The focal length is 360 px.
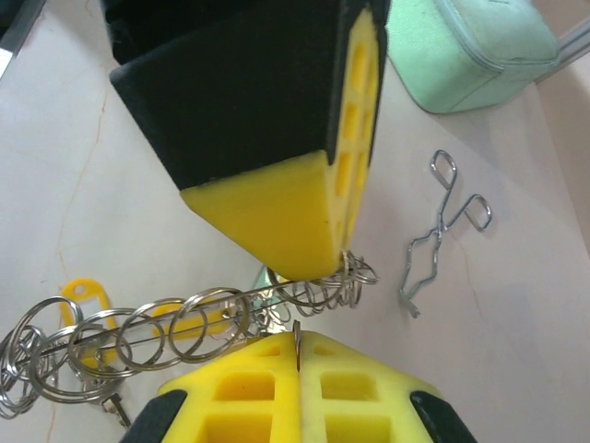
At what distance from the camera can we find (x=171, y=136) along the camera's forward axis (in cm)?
7.0

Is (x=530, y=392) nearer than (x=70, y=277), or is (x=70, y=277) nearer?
(x=70, y=277)

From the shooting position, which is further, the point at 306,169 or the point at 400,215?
the point at 400,215

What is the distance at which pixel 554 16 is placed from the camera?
2.028 ft

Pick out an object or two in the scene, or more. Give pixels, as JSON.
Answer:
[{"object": "keyring", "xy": [139, 328]}]

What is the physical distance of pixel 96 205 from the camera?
0.709 ft

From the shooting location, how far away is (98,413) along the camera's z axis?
0.596 ft

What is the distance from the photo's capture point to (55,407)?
0.174 metres

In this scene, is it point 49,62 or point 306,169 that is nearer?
point 306,169

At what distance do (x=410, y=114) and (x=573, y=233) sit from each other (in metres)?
0.334

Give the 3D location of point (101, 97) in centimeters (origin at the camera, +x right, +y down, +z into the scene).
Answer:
(-12.8, -8.3, 24.1)

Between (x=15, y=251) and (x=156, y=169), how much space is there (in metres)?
0.092

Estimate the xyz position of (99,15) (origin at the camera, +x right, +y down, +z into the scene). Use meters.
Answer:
(-0.142, -0.150, 0.261)

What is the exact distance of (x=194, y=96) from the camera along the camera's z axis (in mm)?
65

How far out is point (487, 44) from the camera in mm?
373

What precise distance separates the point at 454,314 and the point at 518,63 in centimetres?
30.8

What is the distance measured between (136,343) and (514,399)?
346mm

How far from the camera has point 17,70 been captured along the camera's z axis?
220 mm
